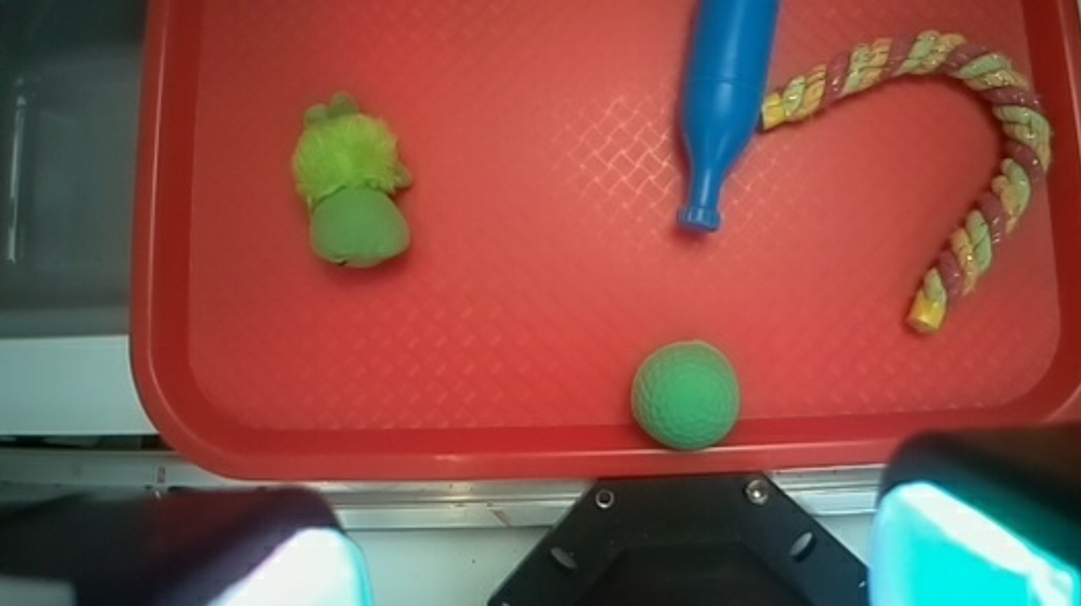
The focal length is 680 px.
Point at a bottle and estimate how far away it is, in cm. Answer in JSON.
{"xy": [725, 85], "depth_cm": 26.7}
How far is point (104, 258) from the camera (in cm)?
29.1
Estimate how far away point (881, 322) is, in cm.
28.7
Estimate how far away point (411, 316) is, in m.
0.285
